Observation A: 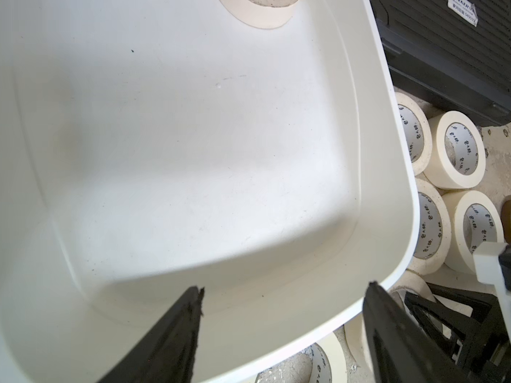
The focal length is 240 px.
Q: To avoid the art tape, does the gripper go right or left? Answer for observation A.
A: Left.
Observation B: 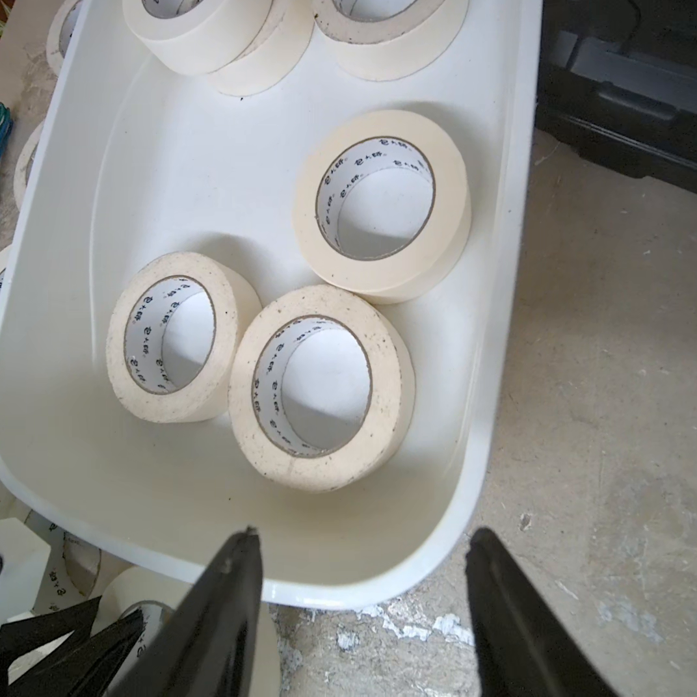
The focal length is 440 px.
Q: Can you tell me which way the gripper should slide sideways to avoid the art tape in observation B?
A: Right.
